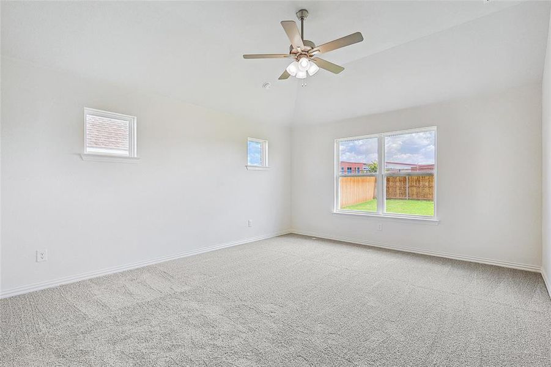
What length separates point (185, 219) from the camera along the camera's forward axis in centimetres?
446

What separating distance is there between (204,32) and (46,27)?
155cm

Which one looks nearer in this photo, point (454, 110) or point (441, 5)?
point (441, 5)

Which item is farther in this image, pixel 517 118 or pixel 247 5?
pixel 517 118

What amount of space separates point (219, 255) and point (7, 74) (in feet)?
10.9

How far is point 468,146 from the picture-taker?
4133 mm

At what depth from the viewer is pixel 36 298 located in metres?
2.84

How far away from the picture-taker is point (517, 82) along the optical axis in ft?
12.2

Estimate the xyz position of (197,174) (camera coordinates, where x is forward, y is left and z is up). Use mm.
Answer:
(4629, 1272, 145)

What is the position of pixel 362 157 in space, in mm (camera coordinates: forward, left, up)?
(5438, -1671, 500)

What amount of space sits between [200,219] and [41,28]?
303 cm

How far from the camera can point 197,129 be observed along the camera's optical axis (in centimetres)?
461

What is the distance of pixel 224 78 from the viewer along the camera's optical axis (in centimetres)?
426

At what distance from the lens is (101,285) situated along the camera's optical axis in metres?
3.20

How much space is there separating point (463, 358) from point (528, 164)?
308 cm

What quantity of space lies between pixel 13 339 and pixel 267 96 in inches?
172

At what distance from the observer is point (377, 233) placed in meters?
5.11

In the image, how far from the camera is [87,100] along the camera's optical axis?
3.43 m

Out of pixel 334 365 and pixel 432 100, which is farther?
pixel 432 100

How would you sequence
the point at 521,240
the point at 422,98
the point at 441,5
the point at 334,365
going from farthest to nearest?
the point at 422,98, the point at 521,240, the point at 441,5, the point at 334,365

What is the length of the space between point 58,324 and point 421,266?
13.5 feet

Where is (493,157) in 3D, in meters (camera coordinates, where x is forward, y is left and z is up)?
(3.94, -3.03, 0.36)

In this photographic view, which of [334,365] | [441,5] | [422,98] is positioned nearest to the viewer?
[334,365]
